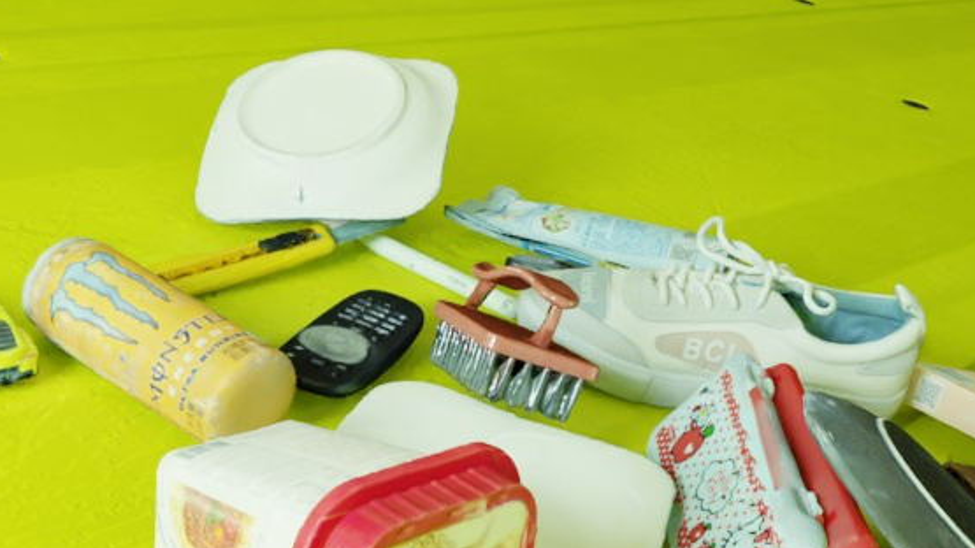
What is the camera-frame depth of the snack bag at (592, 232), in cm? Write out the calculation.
Edges: (455, 204), (707, 266)
True size across the line of sight: about 17.5 cm
Size in pixels = sqrt((707 - 455)^2 + (266 - 204)^2) = 260 px
Focal length: about 1610 px
Depth = focal length * true size / size in pixels = 1610 * 17.5 / 260 = 108.4 cm
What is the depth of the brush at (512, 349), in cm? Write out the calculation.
Edges: (433, 363), (594, 364)
True size across the line of sight: about 8.6 cm
Size in pixels = sqrt((594 - 433)^2 + (364 - 363)^2) = 161 px
Depth = focal length * true size / size in pixels = 1610 * 8.6 / 161 = 86.0 cm
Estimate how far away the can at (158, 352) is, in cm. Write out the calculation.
Edges: (32, 266), (282, 419)
True size across the line of sight: about 14.6 cm
Size in pixels = sqrt((282 - 32)^2 + (419 - 266)^2) = 293 px
Depth = focal length * true size / size in pixels = 1610 * 14.6 / 293 = 80.2 cm
